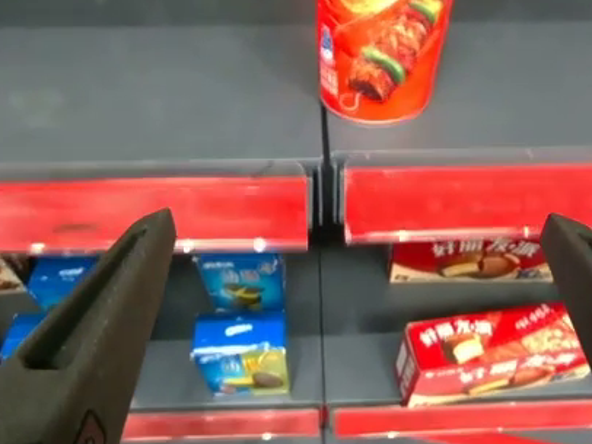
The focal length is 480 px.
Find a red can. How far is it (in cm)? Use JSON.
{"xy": [382, 16], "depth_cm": 22.1}
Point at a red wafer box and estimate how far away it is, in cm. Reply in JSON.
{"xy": [470, 355], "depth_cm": 50.2}
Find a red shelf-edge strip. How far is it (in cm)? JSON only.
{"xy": [236, 211], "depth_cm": 25.7}
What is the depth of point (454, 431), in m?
0.590
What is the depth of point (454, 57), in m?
0.305
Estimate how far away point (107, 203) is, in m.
0.254
